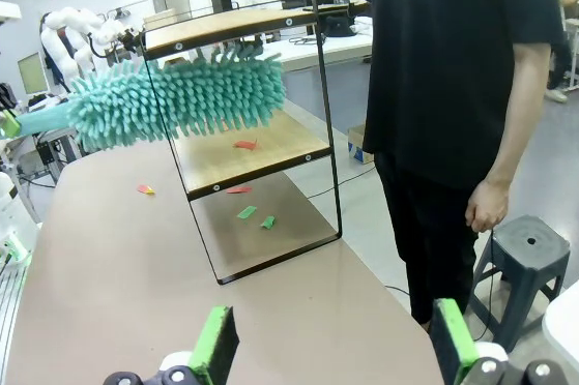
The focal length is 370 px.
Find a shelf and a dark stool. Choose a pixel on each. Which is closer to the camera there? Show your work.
Shelf: pixel (254, 153), depth ≈ 52.2 cm
Dark stool: pixel (526, 253), depth ≈ 103.7 cm
Depths: 52.2 < 103.7
Closer: shelf
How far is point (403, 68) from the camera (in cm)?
63.9
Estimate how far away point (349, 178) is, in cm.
243.9
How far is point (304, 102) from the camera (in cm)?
382.2
